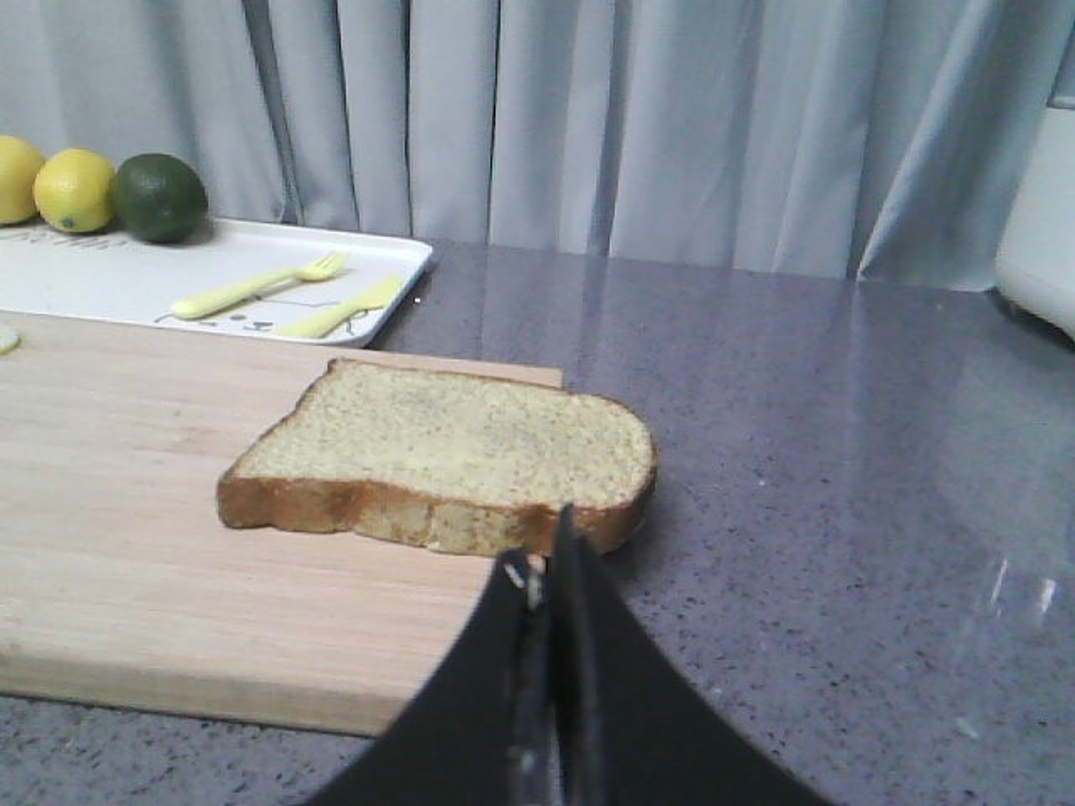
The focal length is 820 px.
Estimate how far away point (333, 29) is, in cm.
71.6
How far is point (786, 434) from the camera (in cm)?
42.4
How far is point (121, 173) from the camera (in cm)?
63.4
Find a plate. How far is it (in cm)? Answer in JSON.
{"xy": [106, 277], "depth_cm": 55.6}
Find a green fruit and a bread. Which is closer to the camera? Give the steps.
Green fruit: at (158, 193), depth ≈ 62.0 cm
Bread: at (454, 462), depth ≈ 29.0 cm
Depths: 29.0 < 62.0
Answer: bread
